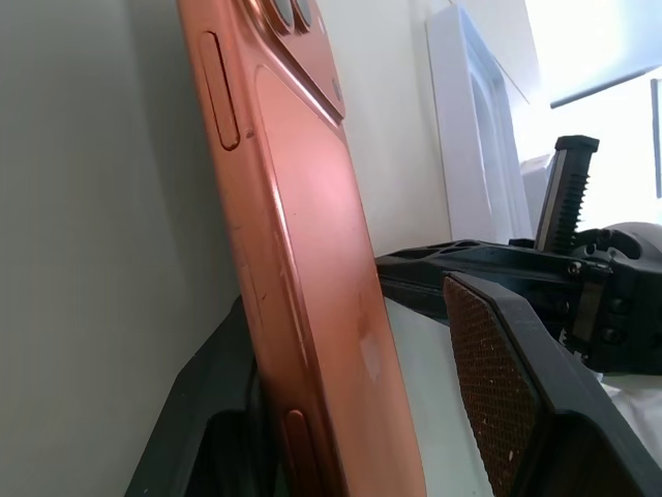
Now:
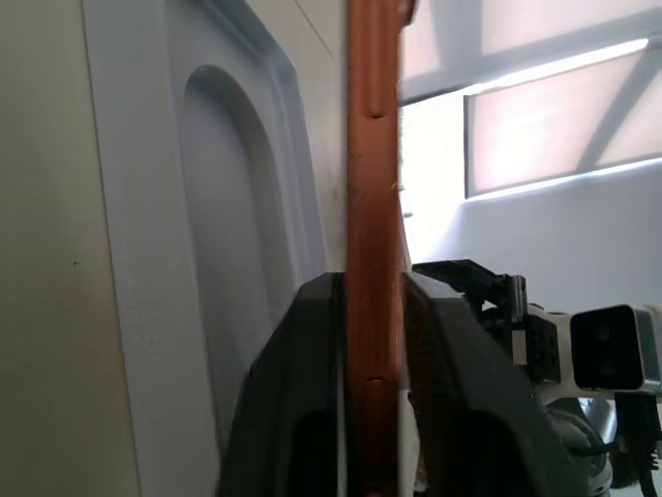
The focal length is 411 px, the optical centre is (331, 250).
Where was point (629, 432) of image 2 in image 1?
out of view
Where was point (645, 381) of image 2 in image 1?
out of view
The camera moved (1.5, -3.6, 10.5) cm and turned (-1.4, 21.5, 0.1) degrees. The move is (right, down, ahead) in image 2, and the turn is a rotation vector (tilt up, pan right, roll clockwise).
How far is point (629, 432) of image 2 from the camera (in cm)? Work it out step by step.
In image 1: out of view, so can't triangulate
Estimated depth ≈ 20.3 cm
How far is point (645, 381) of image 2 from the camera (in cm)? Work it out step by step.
In image 1: out of view, so can't triangulate
Estimated depth ≈ 19.2 cm
